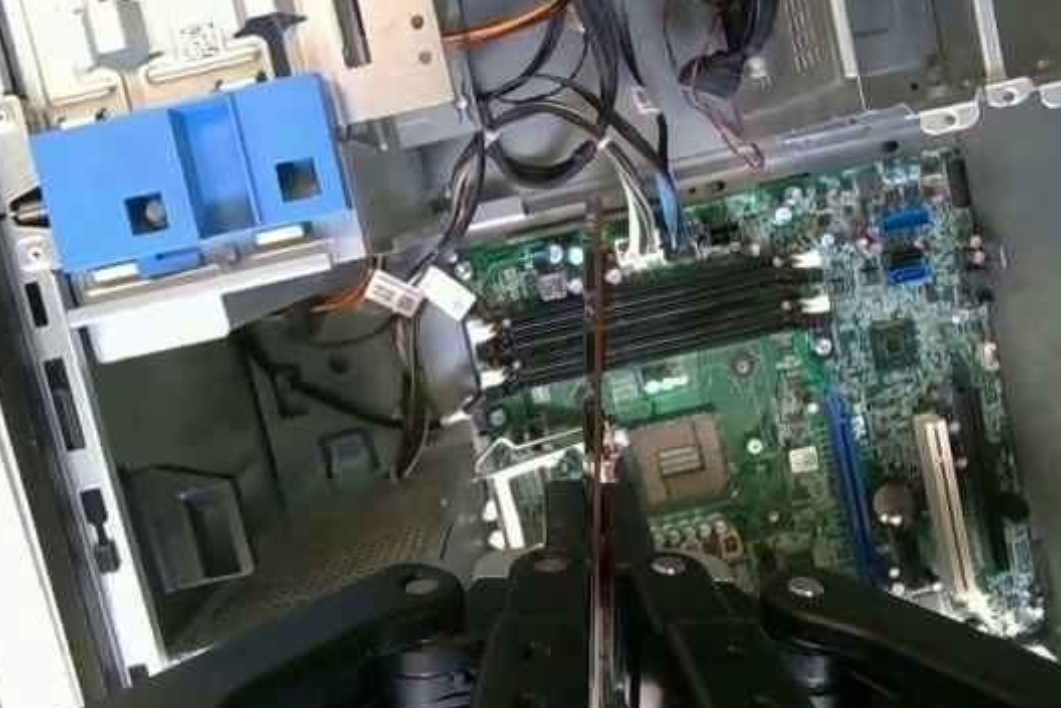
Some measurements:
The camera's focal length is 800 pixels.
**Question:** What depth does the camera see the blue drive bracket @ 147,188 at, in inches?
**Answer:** 8.5in

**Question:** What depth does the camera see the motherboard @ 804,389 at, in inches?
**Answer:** 14.8in

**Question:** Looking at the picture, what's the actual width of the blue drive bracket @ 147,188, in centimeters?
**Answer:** 4.1cm

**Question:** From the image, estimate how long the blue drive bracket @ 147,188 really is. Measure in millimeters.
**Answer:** 83mm

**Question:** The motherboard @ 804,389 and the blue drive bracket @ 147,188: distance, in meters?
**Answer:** 0.295m

